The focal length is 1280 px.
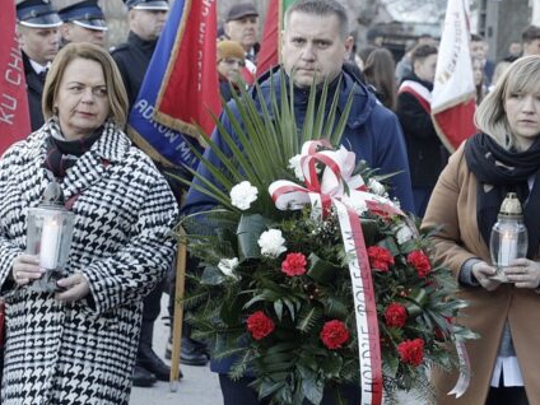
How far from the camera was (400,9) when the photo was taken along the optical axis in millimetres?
35587

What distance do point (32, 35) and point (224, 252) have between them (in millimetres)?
3308

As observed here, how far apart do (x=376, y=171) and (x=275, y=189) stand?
2.01ft

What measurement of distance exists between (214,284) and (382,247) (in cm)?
51

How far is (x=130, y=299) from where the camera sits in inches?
170

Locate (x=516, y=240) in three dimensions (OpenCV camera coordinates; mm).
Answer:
(839, 128, 4376)

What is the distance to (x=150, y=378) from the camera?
7.58m

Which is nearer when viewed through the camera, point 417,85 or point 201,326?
point 201,326

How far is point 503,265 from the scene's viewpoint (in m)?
4.40

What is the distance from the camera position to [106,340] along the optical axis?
4.32 metres

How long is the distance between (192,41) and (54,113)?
3.04 metres

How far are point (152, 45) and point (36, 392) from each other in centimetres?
429

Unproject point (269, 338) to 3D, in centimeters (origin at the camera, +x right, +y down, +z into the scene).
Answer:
(0, 40, 379)

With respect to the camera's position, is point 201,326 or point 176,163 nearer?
point 201,326

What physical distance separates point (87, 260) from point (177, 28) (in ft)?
11.0

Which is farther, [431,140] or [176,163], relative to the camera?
[431,140]

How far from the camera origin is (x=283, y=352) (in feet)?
12.4

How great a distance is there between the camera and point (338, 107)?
4402 millimetres

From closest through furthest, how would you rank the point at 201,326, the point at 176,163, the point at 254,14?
the point at 201,326
the point at 176,163
the point at 254,14

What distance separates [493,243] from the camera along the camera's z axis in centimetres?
443

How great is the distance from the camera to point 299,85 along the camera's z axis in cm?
437

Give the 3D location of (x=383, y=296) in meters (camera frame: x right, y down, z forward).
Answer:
(0.34, 0.28, 3.79)

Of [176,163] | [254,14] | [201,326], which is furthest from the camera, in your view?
[254,14]
